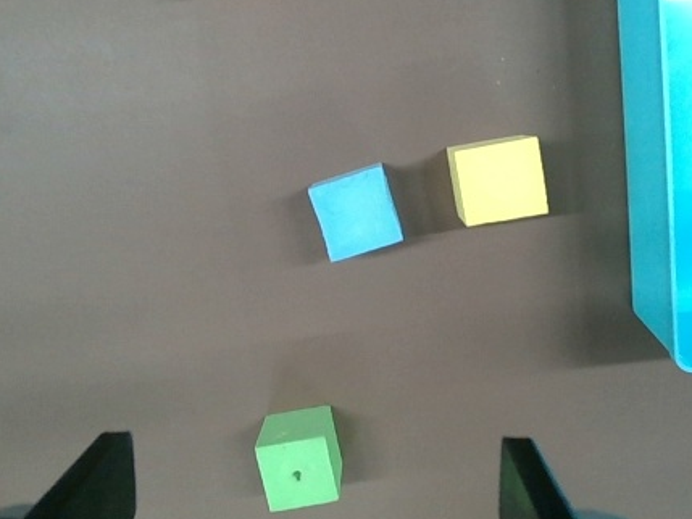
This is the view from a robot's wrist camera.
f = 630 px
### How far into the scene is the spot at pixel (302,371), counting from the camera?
57.7 centimetres

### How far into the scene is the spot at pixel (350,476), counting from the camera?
59.8 centimetres

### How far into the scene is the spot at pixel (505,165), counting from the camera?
46.8 centimetres

